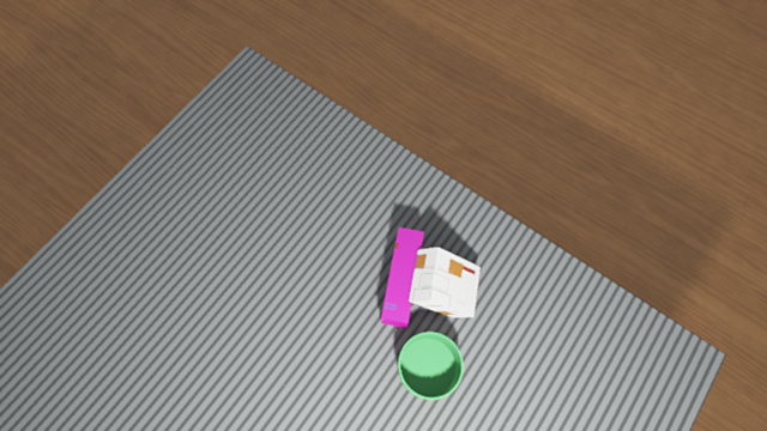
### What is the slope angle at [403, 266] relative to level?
~0°

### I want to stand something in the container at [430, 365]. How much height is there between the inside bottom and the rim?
~4.9 cm

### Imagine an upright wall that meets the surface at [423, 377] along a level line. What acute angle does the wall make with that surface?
~90°

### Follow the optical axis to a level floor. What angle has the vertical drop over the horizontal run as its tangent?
~70°

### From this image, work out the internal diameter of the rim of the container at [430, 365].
~8.1 cm

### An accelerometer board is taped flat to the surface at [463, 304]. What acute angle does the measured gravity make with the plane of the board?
~50°

